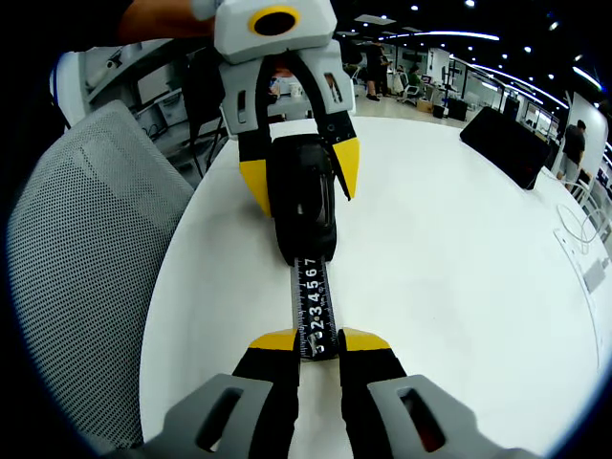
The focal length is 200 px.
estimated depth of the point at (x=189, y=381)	9.7 cm
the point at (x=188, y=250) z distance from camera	18.0 cm
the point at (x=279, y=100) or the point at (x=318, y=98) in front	the point at (x=318, y=98)
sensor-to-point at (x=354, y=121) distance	41.6 cm
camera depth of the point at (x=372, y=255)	16.7 cm
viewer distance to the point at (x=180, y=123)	92.6 cm
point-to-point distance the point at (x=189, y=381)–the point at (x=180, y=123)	137.3 cm
